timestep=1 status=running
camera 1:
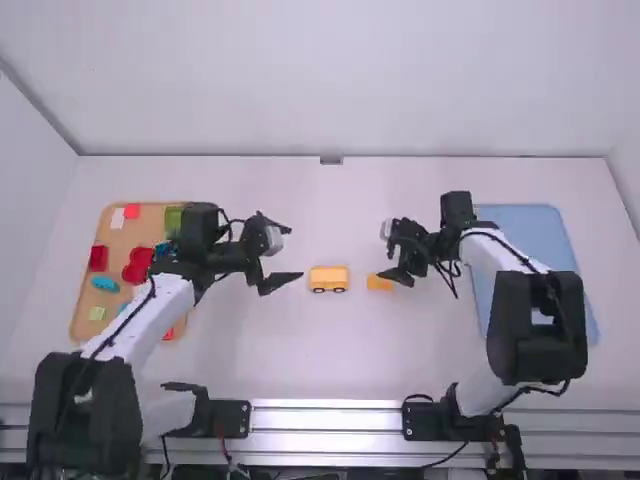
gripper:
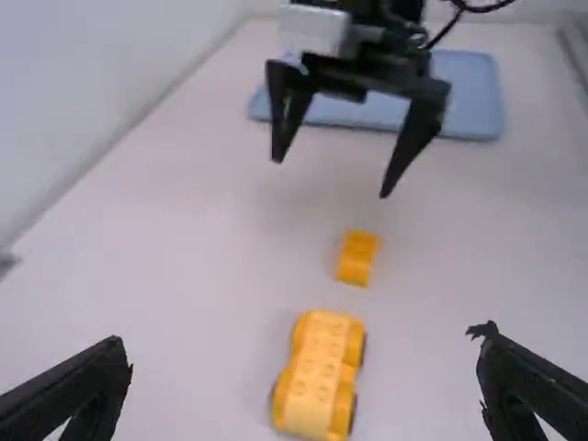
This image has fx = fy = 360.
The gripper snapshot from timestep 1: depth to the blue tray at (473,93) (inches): 22.0
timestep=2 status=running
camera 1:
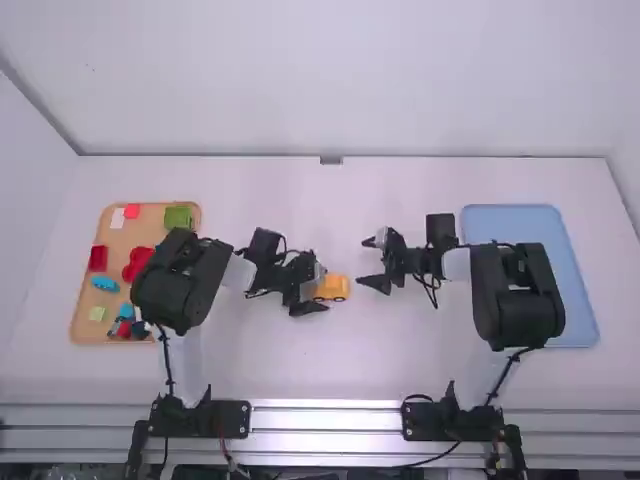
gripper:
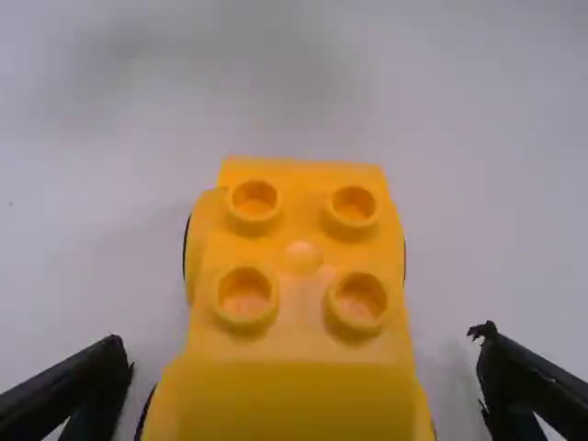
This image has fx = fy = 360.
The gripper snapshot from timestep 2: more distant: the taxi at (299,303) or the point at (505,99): point at (505,99)
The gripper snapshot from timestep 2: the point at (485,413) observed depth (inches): 3.8
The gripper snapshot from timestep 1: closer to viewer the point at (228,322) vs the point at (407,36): point at (407,36)
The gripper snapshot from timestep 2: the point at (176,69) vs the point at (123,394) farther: point at (176,69)
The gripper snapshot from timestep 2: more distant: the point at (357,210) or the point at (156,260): point at (156,260)
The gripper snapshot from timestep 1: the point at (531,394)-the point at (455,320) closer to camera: point at (531,394)
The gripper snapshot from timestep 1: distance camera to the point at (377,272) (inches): 14.0
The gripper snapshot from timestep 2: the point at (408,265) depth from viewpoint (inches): 4.9
